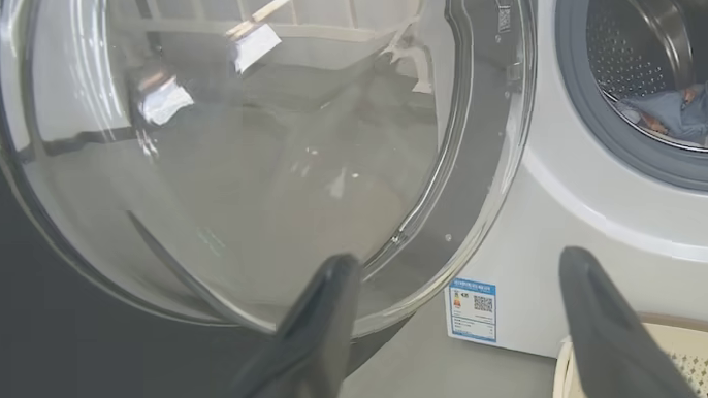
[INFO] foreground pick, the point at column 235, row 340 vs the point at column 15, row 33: point at column 15, row 33
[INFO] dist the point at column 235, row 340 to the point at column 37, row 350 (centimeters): 8.8
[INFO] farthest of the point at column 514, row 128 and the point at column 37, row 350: point at column 514, row 128
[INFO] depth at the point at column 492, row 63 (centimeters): 35.0
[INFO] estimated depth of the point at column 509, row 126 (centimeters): 34.4
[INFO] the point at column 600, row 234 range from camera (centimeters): 50.1
